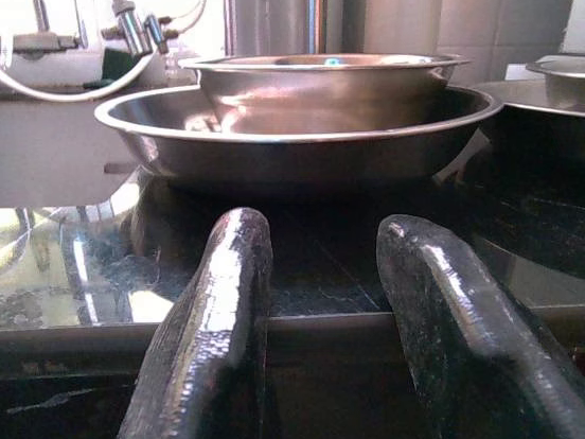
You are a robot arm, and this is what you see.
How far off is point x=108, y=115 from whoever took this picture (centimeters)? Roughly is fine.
It's about 19 cm away.
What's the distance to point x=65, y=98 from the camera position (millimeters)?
The depth is 532 mm.
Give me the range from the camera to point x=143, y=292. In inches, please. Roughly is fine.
Maybe 5 in.
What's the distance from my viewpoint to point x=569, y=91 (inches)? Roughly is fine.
The depth is 9 in.
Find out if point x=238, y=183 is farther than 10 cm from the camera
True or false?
true
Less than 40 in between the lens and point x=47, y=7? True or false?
true
